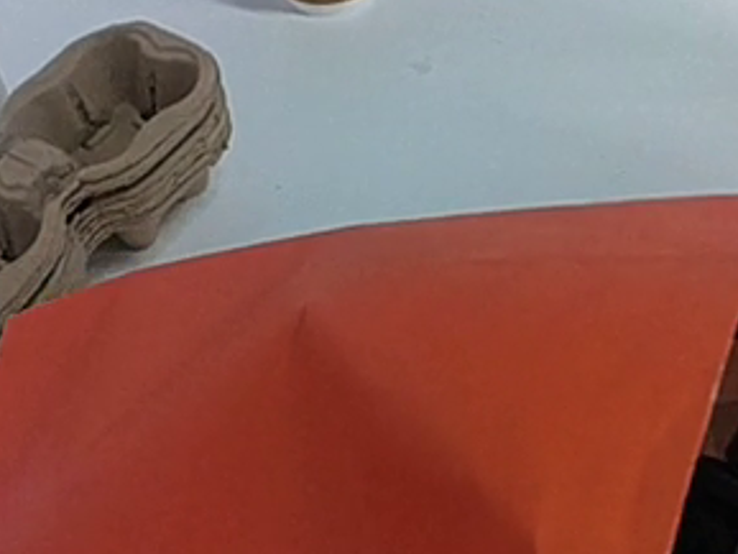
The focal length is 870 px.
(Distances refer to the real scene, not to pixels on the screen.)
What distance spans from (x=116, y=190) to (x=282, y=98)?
0.517 ft

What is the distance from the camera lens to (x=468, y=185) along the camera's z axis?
476 millimetres

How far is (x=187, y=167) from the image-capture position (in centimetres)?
42.9

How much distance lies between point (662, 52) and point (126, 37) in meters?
0.334

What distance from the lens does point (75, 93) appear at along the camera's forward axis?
0.452m

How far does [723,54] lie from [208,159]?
0.341m

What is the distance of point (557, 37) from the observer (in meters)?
0.550

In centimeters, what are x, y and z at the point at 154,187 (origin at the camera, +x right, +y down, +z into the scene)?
(-10.5, -4.4, 41.5)

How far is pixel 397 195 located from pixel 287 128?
0.087 m

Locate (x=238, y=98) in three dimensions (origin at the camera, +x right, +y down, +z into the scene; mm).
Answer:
(-83, -111, 534)

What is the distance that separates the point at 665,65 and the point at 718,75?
3.6cm

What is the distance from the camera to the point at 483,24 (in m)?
0.561

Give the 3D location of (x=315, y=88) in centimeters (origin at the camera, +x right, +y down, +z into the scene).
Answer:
(-3.5, -11.7, 53.4)

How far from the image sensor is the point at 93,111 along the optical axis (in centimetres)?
46.2

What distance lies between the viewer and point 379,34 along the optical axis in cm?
56.2

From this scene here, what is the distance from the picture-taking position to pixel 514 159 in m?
0.485

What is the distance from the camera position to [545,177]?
47.5cm
